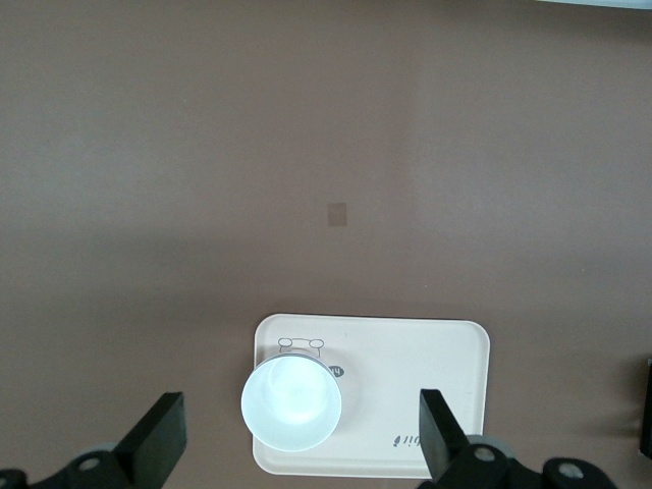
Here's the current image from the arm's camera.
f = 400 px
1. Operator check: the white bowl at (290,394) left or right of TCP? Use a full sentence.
To line up with the white bowl at (290,394), the gripper must shift left.
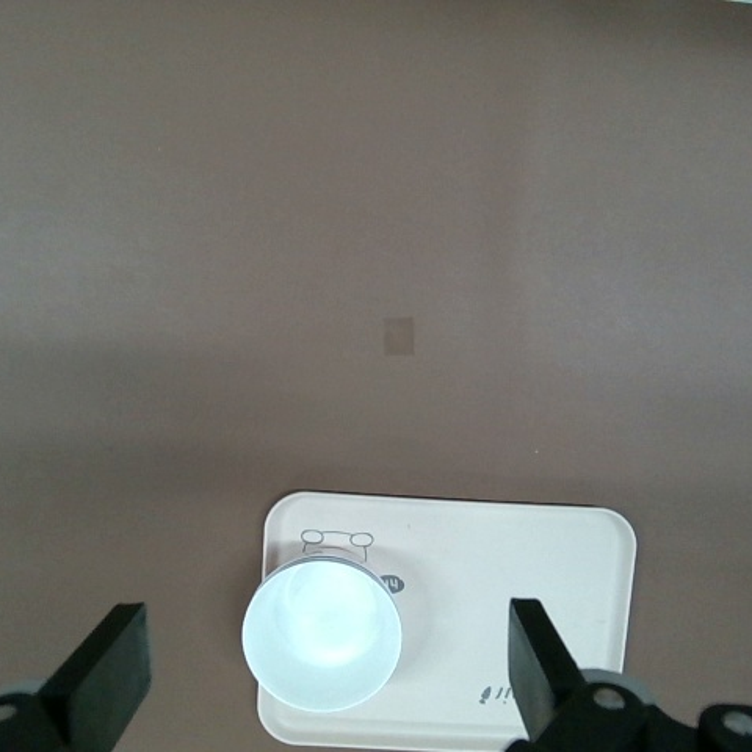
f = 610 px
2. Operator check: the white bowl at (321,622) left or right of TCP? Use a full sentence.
To line up with the white bowl at (321,622), the gripper must shift left.
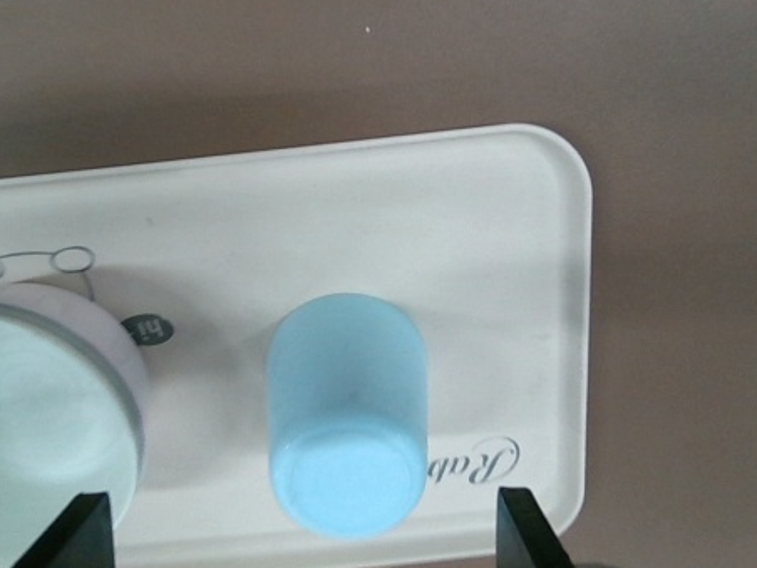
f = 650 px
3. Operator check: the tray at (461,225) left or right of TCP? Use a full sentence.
To line up with the tray at (461,225), the gripper must shift right.
